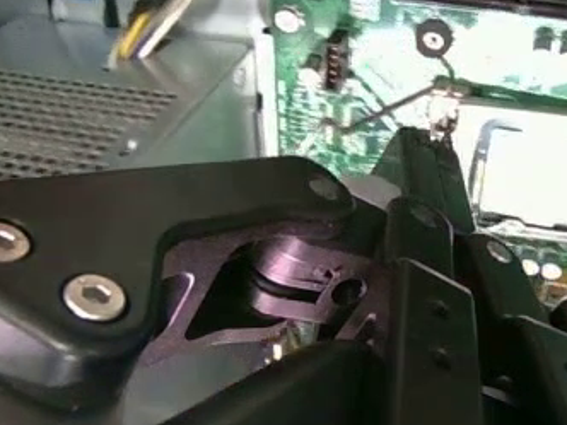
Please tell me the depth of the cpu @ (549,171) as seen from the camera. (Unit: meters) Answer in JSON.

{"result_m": 0.198}

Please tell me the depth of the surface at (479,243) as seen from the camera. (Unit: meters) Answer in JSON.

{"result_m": 0.125}

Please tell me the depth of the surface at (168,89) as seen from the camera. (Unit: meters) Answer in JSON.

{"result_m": 0.198}

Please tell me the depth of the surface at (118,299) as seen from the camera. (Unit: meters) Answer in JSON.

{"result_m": 0.075}

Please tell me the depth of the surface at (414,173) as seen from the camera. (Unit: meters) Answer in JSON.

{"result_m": 0.140}

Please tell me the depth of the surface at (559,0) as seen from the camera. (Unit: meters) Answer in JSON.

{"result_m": 0.169}

